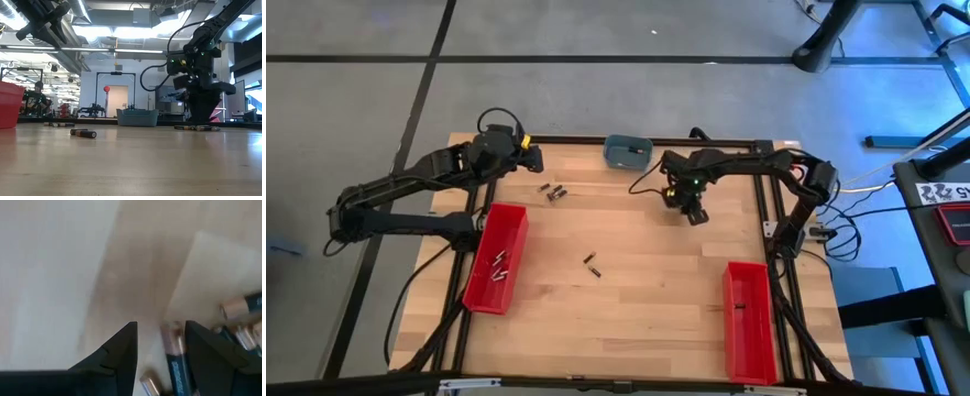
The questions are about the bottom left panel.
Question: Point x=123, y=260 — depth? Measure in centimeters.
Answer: 11.5

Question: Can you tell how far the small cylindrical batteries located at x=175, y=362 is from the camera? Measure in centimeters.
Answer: 11.3

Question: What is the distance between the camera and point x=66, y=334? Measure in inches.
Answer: 5.0

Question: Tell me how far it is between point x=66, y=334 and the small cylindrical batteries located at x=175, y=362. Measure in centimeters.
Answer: 7.2

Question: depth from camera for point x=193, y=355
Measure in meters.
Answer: 0.088

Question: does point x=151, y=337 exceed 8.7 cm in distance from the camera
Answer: yes

